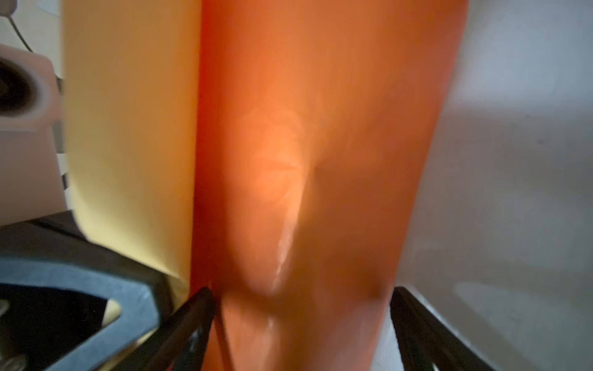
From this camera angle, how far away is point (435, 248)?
0.330ft

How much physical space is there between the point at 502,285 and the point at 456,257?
0.056 feet

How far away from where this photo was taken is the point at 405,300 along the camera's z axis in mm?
81

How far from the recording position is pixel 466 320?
0.300 ft

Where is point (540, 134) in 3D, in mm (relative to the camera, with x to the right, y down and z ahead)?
(89, -16, 78)

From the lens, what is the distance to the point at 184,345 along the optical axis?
3.08 inches

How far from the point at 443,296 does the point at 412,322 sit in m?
0.037

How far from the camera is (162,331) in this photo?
69 millimetres

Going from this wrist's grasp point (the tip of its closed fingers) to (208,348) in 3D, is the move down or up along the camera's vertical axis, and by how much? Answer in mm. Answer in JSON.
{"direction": "down", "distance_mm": 25}

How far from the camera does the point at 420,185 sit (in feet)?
0.346

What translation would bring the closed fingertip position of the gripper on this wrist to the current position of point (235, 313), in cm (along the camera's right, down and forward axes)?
(-3.1, 0.7, 0.2)

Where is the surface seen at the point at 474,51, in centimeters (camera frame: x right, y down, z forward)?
(7.5, -5.3, 9.1)

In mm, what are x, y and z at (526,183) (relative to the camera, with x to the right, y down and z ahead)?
(86, 1, 80)

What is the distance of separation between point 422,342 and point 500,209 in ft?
0.196

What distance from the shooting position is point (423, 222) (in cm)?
10.4

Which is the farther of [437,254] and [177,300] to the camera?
[437,254]

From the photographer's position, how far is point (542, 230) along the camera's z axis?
0.077 m

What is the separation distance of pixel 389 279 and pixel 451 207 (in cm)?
4.6

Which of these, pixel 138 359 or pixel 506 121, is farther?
pixel 506 121

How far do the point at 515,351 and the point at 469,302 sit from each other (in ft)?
0.062

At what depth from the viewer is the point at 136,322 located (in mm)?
72

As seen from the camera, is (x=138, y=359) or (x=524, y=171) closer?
(x=138, y=359)

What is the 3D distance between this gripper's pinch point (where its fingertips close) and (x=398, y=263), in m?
0.055

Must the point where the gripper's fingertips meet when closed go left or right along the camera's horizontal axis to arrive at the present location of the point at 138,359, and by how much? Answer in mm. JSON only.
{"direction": "left", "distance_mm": 47}

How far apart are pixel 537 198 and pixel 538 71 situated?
4.5cm
